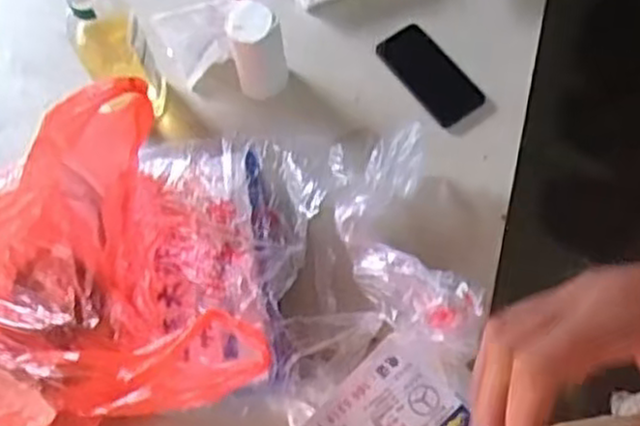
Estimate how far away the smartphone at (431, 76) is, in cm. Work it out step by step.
Edge pixels: (393, 34), (468, 116)
Real span across the view ~ 14.9 cm
Apparent span = sqrt((468 - 393)**2 + (116 - 34)**2) = 111 px
Focal length ~ 750 px
Depth = focal length * real span / apparent span = 750 * 14.9 / 111 = 100.7 cm
